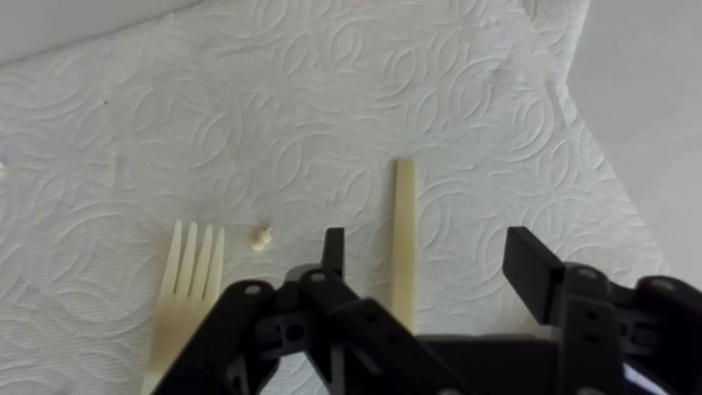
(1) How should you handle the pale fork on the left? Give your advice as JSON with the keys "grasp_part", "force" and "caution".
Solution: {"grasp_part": "handle", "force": "gentle", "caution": "avoid bending or snapping the thin tines"}
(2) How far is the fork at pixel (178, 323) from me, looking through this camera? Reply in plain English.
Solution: Depth: 0.174 meters.
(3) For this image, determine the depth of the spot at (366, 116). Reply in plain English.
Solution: Approximately 0.202 meters.
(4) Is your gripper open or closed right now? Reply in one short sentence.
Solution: My gripper is open.
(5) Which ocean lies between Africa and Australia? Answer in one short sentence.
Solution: The Indian Ocean lies between Africa and Australia.
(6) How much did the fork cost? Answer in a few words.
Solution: Can't tell from the photo.
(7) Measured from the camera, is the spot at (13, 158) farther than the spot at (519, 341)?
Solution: Yes.
